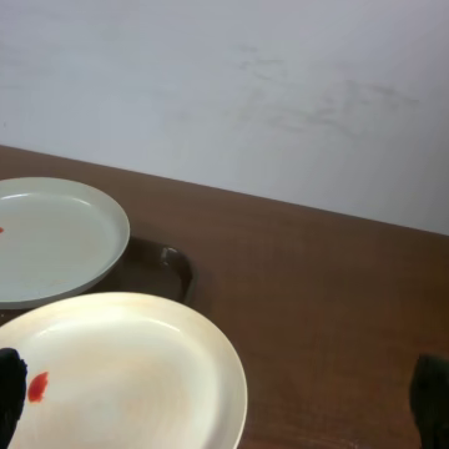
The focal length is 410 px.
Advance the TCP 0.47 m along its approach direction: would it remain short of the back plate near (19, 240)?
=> No
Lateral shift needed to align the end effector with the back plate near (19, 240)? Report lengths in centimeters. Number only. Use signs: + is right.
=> -19.8
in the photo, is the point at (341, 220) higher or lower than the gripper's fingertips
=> Higher
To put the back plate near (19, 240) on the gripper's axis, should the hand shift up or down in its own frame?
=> down
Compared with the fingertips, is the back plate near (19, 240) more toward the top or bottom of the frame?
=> Top
